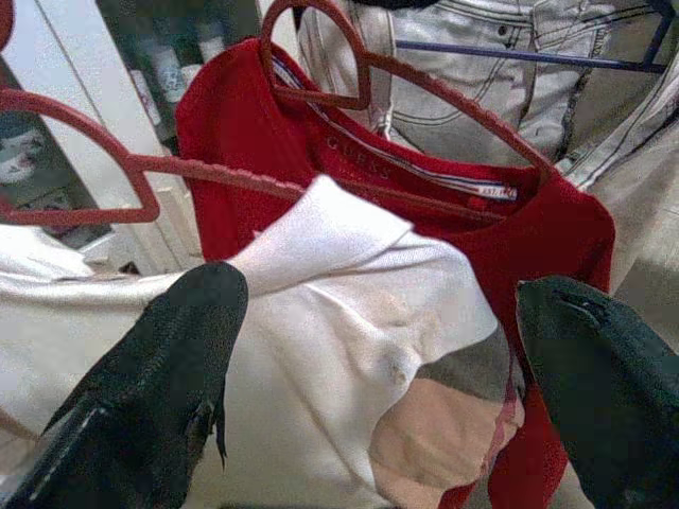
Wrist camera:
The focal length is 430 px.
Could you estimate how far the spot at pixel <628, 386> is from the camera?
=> 6.5 cm
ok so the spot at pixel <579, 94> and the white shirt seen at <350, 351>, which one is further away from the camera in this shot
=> The spot at pixel <579, 94>
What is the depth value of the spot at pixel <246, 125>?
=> 30.4 cm
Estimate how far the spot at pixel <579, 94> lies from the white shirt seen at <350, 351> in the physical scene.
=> 34.0 cm
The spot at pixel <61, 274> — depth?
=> 19.9 cm
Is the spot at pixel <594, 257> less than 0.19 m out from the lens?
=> No
